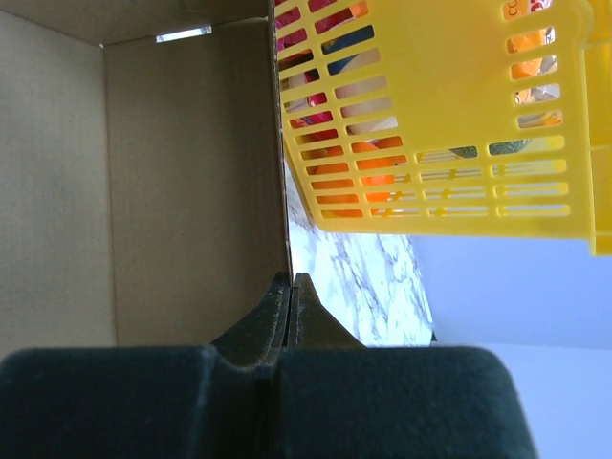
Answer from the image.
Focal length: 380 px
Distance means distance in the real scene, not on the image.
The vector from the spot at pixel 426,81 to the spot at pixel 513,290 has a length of 51.4 centimetres.
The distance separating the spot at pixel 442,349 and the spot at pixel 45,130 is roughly 20.1 centimetres.
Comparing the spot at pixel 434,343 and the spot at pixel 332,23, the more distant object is the spot at pixel 434,343.
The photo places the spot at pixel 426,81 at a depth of 24.2 centimetres.
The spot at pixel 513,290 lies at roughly 63.2 centimetres from the camera.
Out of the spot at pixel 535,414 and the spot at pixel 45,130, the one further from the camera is the spot at pixel 535,414.
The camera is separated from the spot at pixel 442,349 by 3.4 centimetres.
